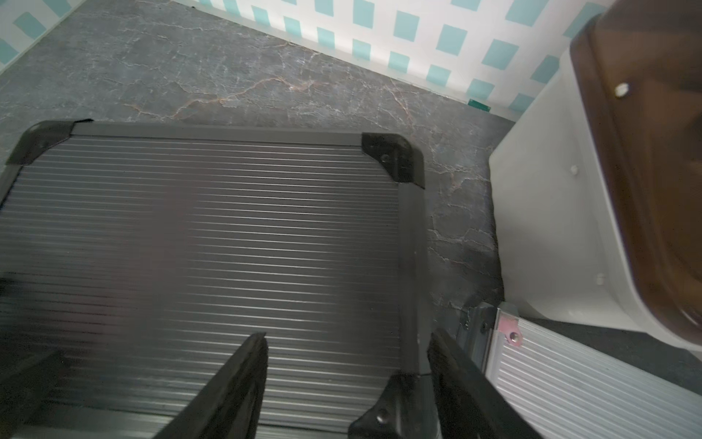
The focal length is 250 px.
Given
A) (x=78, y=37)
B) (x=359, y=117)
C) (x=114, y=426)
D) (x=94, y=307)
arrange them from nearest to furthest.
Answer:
(x=114, y=426) < (x=94, y=307) < (x=359, y=117) < (x=78, y=37)

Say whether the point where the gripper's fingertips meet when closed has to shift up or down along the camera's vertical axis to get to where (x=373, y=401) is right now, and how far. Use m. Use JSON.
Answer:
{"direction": "down", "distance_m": 0.050}

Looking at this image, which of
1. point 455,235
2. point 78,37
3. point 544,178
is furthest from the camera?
point 78,37

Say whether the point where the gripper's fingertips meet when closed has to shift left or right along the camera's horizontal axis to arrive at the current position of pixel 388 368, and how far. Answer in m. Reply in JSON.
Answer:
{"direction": "right", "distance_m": 0.025}

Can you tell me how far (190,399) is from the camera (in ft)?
0.46

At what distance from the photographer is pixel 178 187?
0.613ft

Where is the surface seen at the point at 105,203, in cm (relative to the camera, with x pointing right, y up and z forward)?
(-17.9, 0.6, 18.3)

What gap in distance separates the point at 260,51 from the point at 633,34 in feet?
1.27

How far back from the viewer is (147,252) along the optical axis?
0.561 feet

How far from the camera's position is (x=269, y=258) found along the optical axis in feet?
0.55

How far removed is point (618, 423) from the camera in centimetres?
15.9

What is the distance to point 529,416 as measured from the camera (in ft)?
0.53

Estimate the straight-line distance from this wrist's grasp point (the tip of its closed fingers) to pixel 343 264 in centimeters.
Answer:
7.4

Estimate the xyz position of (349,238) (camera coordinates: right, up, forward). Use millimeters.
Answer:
(3, -17, 172)

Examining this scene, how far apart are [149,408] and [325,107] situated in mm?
315

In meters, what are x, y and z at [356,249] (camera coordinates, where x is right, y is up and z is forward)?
(0.008, -0.023, 0.169)

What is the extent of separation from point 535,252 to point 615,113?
0.10 meters

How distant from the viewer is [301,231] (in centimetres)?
17.4

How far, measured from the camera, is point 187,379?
0.476 ft

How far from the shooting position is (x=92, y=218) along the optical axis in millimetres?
180

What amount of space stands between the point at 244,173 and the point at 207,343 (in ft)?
0.36

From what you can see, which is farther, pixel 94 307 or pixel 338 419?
pixel 94 307

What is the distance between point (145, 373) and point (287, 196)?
0.13m

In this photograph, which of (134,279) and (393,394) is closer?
(393,394)

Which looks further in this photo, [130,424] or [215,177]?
[215,177]

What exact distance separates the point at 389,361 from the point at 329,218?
0.09 m

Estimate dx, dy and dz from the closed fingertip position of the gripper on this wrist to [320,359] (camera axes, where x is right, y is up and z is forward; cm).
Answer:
(-1.6, -3.2, 5.3)
